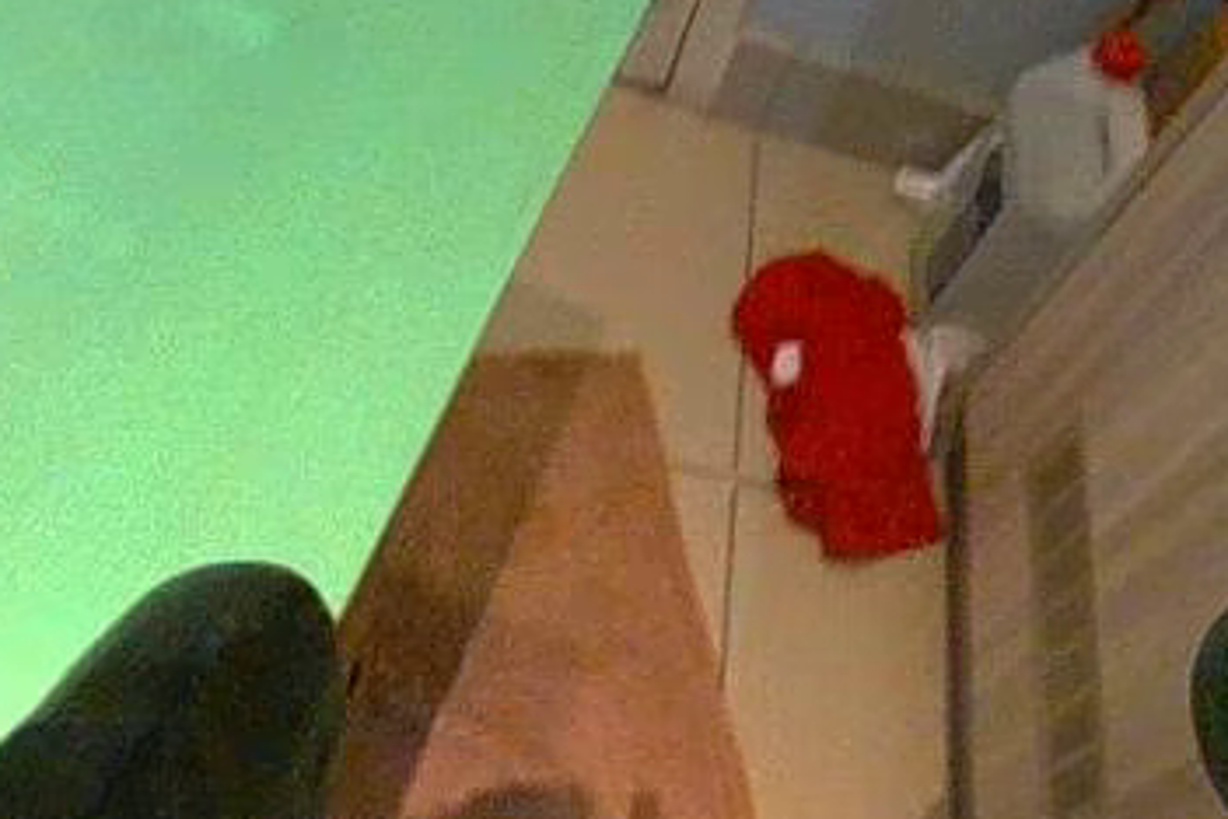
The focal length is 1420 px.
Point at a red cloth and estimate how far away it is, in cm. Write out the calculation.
Location: (848, 432)
Edges: (768, 420), (914, 388)
Size in pixels = √((914 − 768)² + (420 − 388)²) = 149 px
Actual size ≈ 11.2 cm
Distance from the camera = focal length × actual size / size in pixels = 1420 × 11.2 / 149 = 106.7 cm
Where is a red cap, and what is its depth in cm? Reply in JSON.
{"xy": [1121, 54], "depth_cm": 97.3}
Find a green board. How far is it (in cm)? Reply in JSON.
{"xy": [243, 78], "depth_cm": 44.0}
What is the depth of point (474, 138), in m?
0.455
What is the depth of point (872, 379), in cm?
105.1
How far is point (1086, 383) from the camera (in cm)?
86.6
